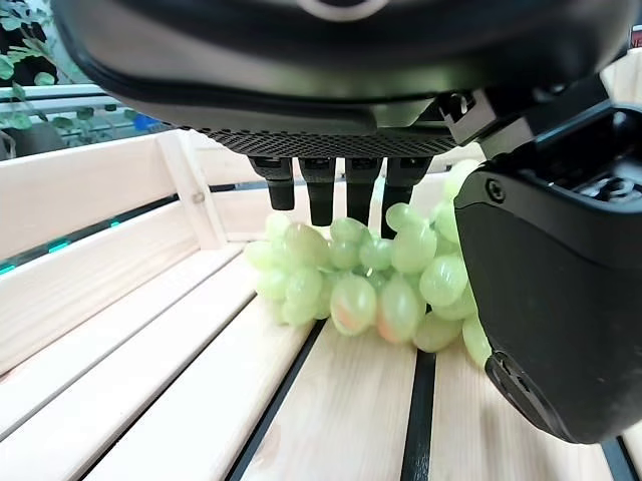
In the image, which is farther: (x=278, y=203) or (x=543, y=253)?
(x=278, y=203)

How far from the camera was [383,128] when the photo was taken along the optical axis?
74mm

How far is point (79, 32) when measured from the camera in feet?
0.146

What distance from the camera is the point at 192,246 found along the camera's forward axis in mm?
357

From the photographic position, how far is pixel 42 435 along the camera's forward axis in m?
0.160

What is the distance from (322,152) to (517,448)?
0.439ft

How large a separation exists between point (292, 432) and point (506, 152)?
144mm

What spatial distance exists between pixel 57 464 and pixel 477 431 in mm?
195

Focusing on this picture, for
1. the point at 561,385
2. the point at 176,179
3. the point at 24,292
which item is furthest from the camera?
the point at 176,179

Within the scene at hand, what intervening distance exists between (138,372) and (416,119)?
21.8cm

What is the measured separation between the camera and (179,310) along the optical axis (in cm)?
25.4

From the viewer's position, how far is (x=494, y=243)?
0.073 m

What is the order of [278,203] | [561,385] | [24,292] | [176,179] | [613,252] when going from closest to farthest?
[613,252]
[561,385]
[278,203]
[24,292]
[176,179]

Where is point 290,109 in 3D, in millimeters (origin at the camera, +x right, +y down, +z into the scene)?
(-9, -27, 58)

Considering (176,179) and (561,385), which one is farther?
(176,179)

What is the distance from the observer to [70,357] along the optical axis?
21.6 cm

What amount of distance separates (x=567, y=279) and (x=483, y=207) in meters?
0.022

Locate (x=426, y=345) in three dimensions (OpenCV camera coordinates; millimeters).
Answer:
(50, 52, 169)

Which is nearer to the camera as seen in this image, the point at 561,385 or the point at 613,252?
the point at 613,252

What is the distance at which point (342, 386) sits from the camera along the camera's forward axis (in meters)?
0.163

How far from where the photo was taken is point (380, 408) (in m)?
0.149

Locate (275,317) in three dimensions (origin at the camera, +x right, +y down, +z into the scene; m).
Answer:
(-0.045, 0.049, 0.226)

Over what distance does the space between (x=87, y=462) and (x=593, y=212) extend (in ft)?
0.700
